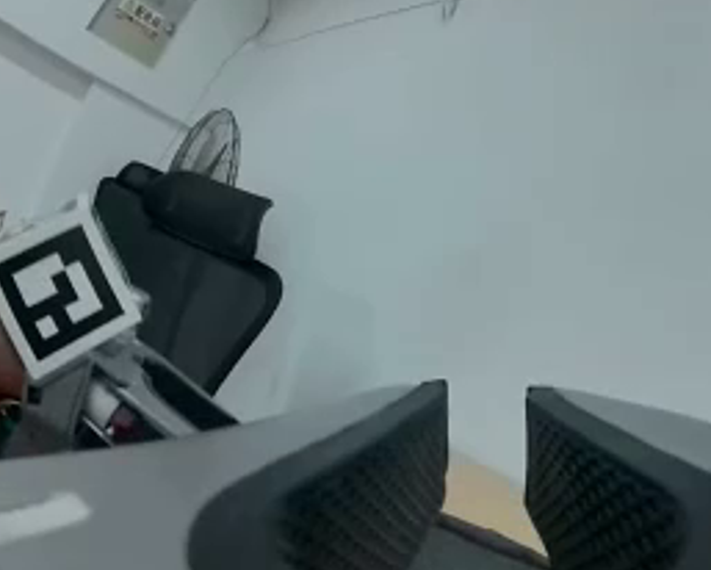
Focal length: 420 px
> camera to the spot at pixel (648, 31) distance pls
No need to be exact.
72 cm
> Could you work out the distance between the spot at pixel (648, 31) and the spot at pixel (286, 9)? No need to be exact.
218 cm
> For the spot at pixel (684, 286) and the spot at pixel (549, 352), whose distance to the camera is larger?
the spot at pixel (549, 352)
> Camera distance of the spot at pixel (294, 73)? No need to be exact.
189 cm
